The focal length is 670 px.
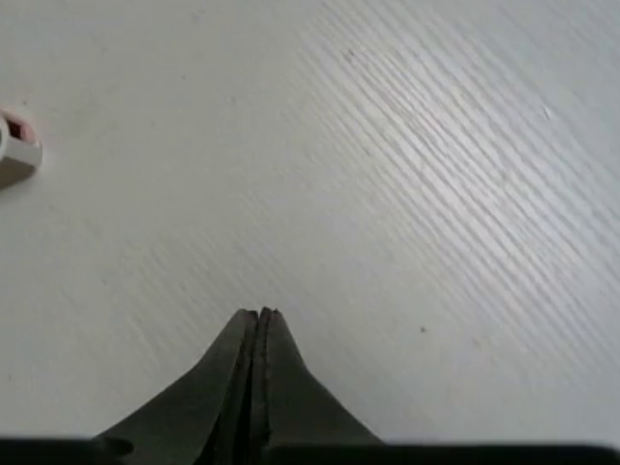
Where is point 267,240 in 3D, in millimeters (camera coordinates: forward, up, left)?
(280, -3, 18)

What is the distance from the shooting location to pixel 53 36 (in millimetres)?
302

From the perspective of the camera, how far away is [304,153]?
0.920 ft

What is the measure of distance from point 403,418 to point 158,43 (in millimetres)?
192

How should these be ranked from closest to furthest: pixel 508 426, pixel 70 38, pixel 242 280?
pixel 508 426, pixel 242 280, pixel 70 38

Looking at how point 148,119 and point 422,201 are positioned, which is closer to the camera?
point 422,201

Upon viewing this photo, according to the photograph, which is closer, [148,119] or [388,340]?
[388,340]

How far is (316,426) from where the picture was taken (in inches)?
3.25

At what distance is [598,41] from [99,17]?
0.697 feet

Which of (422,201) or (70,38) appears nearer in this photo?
(422,201)

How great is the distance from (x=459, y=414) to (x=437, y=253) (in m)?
0.065

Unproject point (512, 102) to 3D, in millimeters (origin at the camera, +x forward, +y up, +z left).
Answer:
(270, 52, -81)

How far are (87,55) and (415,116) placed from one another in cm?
14.9

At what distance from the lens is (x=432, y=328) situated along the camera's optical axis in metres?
0.267

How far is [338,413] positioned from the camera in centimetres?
8.8

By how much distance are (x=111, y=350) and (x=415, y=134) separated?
159mm

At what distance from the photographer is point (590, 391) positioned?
25.7 centimetres

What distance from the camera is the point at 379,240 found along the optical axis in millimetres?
273

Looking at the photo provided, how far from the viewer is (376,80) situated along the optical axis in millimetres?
278

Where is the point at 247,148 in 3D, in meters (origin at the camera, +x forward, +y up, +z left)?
(0.284, 0.036, 0.027)

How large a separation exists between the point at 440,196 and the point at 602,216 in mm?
62

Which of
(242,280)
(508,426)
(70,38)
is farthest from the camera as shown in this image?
(70,38)

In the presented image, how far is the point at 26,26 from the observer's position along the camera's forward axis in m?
0.304
